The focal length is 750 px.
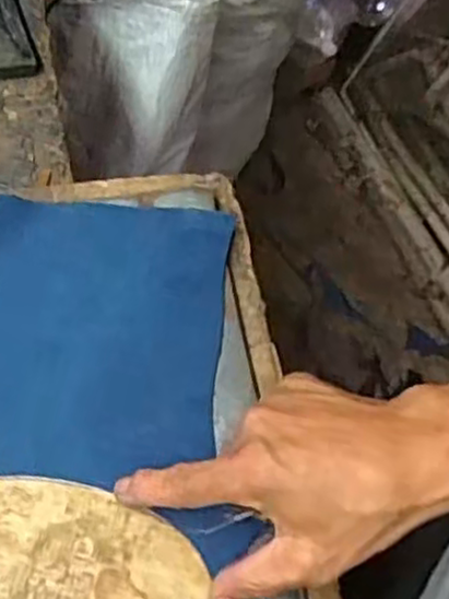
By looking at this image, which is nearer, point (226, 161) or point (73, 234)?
point (73, 234)

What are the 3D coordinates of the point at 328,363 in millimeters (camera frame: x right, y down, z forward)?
(196, 117, 1571)

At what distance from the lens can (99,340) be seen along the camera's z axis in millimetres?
482

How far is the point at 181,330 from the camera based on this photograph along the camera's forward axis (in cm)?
48.9

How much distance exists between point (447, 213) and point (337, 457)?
1395mm

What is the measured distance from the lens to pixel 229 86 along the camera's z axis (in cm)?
130.0

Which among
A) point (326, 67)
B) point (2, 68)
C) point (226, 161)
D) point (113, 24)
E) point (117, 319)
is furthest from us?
point (326, 67)

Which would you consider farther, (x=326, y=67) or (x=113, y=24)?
(x=326, y=67)

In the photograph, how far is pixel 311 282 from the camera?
1.654m

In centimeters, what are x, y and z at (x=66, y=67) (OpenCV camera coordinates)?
(-20.7, -30.7, 94.7)

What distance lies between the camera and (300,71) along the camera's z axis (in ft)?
5.525

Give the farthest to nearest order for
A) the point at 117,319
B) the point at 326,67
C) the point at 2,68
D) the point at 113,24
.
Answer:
the point at 326,67 → the point at 113,24 → the point at 2,68 → the point at 117,319

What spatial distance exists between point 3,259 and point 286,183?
1.312 metres

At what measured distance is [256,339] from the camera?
0.498 metres

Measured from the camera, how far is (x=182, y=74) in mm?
916

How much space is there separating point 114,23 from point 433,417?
67.4cm

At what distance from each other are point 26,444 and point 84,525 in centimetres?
5.8

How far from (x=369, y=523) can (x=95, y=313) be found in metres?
0.202

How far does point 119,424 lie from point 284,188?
1.329 meters

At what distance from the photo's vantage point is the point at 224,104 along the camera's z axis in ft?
4.401

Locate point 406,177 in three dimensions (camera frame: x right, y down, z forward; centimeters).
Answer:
(39.8, -27.7, 173.2)

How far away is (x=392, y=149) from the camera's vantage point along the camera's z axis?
1.750 m

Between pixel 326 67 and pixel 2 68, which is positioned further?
pixel 326 67
